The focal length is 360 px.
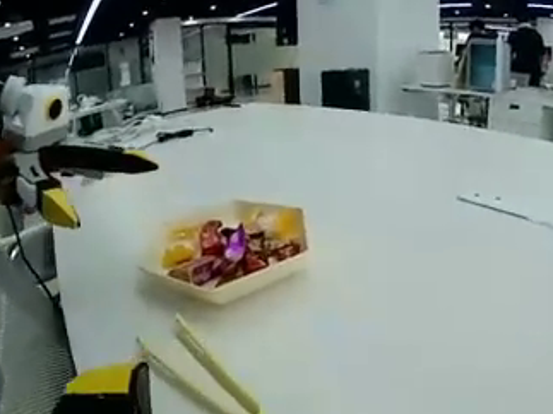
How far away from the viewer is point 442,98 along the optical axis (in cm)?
289.7

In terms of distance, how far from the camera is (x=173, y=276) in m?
0.379

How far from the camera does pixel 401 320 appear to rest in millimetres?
302

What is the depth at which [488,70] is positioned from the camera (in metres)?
2.072

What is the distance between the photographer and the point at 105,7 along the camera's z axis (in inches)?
198.26

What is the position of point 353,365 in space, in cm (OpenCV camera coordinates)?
(5.7, 12.7, 26.5)

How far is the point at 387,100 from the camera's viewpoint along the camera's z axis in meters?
2.947

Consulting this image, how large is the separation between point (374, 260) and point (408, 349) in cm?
14.7

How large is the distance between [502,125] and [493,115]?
9.4 centimetres

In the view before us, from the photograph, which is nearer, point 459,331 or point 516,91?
point 459,331

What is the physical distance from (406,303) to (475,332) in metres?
0.075

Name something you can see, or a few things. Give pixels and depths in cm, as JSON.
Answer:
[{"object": "tray", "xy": [230, 283], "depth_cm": 37.2}]

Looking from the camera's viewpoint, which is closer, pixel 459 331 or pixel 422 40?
pixel 459 331

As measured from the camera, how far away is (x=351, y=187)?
63.2cm

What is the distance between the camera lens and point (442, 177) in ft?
2.086

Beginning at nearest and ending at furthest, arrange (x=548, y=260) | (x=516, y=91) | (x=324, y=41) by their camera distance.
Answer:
(x=548, y=260)
(x=516, y=91)
(x=324, y=41)

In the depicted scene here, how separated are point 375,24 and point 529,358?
9.952 feet

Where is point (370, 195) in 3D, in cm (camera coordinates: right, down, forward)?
(15.5, -1.9, 58.3)
